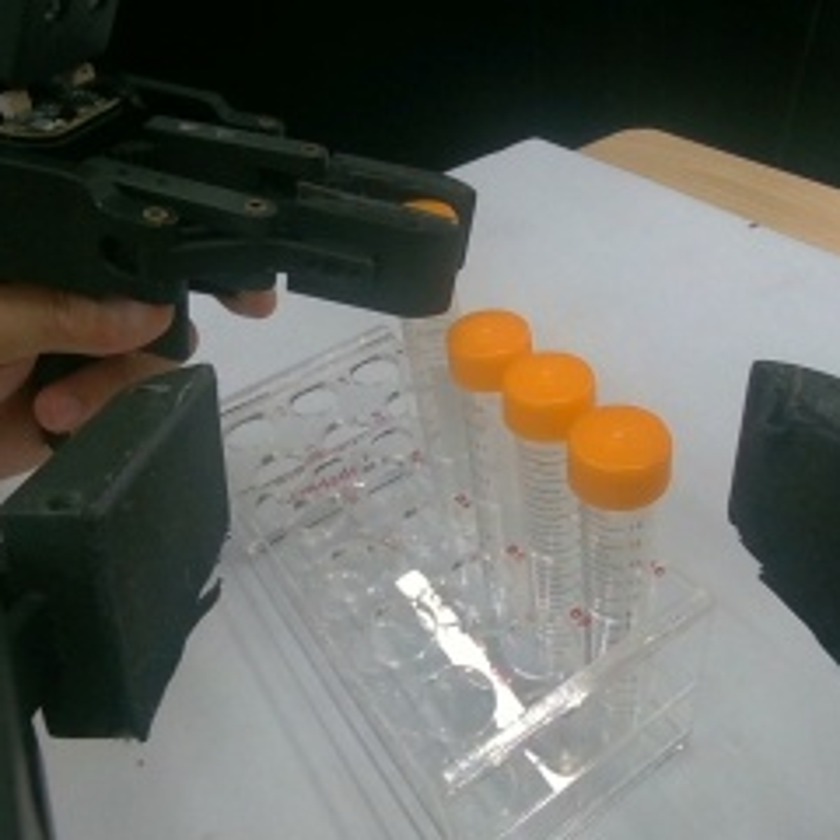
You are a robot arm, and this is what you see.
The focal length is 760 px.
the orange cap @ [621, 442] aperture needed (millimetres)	19
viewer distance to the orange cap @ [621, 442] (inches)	5.9
